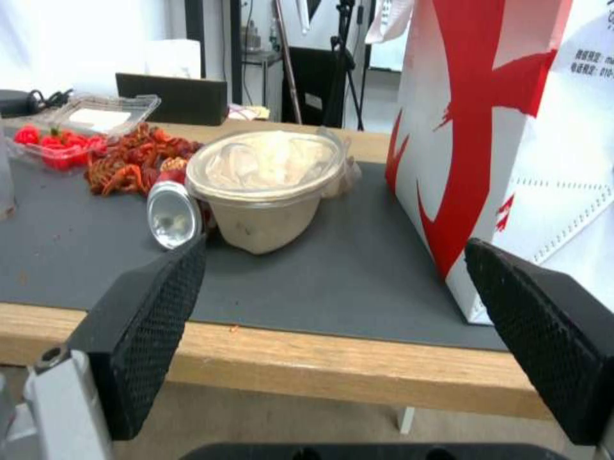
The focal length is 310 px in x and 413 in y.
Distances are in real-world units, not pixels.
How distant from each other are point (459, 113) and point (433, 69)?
0.214 feet

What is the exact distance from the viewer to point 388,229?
0.38 meters

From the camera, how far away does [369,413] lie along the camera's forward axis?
1.11 metres

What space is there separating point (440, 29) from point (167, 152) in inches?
16.41

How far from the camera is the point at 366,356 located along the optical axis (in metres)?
0.22

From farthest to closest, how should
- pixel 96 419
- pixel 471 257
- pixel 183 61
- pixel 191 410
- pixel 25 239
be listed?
pixel 191 410, pixel 183 61, pixel 25 239, pixel 471 257, pixel 96 419

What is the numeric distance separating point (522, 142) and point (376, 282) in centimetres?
14.4

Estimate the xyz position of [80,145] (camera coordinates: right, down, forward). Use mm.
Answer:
(-335, -98, 456)

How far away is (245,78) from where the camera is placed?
1757 millimetres

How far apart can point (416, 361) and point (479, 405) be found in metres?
0.04

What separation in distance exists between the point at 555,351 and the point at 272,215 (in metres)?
0.23

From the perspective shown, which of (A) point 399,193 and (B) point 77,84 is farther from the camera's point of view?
(B) point 77,84

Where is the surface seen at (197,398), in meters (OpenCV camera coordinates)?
(-0.387, 0.438, 1.095)

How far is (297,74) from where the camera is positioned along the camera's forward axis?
8.550 feet

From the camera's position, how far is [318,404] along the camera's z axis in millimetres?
1122

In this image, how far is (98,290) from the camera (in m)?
0.26

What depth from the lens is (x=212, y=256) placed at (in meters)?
0.31

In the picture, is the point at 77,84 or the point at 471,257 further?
the point at 77,84

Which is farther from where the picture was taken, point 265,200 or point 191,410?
point 191,410

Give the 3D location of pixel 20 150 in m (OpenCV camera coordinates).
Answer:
(-0.420, -0.092, 0.451)

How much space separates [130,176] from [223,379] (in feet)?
0.91

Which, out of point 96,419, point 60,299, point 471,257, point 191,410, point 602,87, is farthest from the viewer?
point 191,410

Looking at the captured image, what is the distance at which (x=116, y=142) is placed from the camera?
49.2 centimetres
